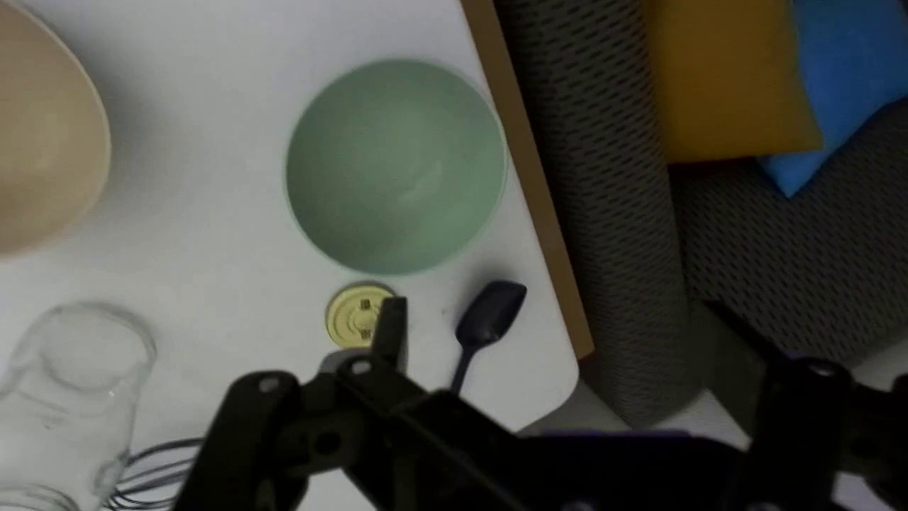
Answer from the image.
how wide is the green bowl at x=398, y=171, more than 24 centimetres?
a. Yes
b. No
b
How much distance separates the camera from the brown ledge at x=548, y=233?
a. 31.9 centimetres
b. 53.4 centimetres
b
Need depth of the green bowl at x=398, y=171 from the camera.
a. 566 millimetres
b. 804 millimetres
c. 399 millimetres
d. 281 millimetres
c
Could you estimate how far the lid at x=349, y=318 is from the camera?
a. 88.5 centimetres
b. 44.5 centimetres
b
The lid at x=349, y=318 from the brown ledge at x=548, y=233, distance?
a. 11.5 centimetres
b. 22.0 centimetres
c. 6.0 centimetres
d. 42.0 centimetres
b
